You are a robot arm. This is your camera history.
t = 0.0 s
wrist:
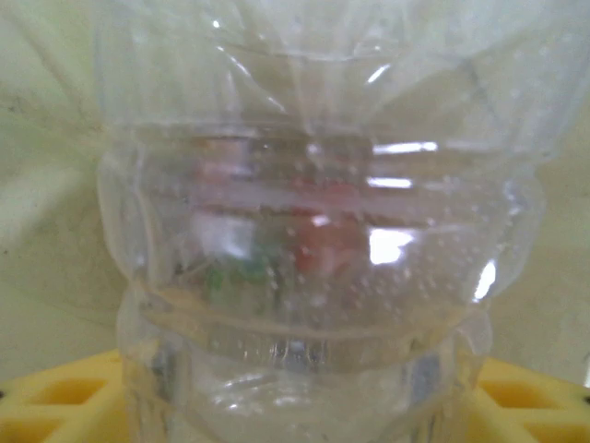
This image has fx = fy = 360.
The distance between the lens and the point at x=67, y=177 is 201 mm.
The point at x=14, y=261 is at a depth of 173 mm.
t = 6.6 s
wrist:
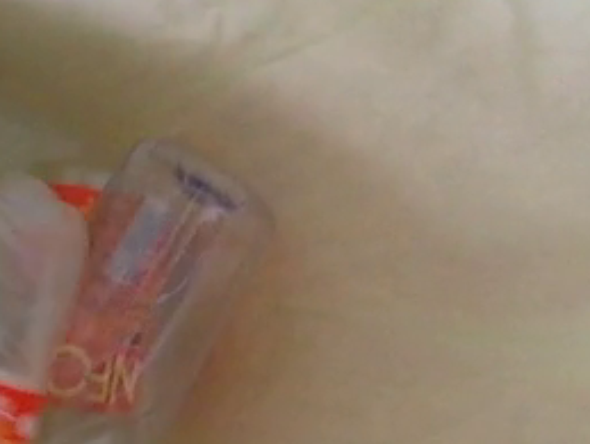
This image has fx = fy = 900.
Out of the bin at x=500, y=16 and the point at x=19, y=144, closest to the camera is the bin at x=500, y=16.
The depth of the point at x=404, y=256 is 238 mm.
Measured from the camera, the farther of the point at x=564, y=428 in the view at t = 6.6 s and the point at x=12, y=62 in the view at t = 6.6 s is the point at x=12, y=62 in the view at t = 6.6 s.
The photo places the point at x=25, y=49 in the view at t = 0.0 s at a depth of 147 mm.
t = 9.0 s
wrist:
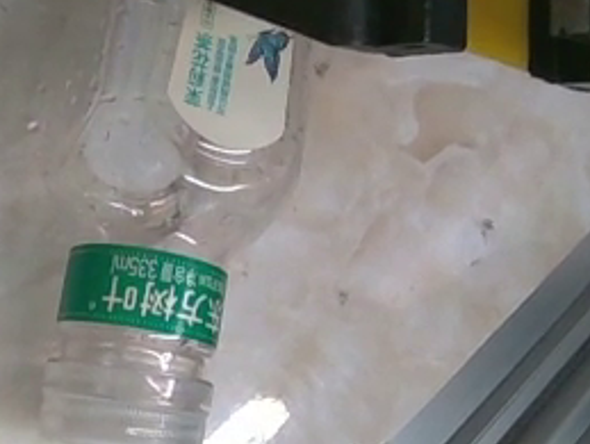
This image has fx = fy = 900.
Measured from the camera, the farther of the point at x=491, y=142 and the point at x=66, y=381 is the point at x=491, y=142.
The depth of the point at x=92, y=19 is 257 mm.
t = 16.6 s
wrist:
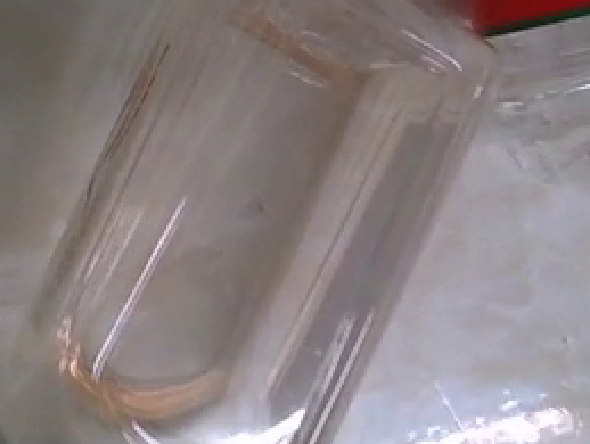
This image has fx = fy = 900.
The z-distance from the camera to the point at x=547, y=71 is 226 mm.
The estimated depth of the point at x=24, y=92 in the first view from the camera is 157 mm.
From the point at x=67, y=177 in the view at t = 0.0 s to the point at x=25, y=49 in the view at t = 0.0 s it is 72 mm.
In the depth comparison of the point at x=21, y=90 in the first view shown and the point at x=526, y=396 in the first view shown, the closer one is the point at x=526, y=396 in the first view shown.
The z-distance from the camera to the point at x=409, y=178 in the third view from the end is 226 mm.
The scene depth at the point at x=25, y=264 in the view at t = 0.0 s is 179 mm.
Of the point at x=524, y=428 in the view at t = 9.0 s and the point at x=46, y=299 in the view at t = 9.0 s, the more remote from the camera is the point at x=524, y=428 in the view at t = 9.0 s.
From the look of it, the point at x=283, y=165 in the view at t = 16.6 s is 212 mm from the camera.
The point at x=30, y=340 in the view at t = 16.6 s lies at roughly 197 mm from the camera.
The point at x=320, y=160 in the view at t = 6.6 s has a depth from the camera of 252 mm.
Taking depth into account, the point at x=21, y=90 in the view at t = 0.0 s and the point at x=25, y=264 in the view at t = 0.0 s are 83 mm apart.
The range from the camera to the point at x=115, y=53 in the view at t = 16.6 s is 197 mm.
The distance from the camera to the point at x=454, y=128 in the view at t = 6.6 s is 203 mm.
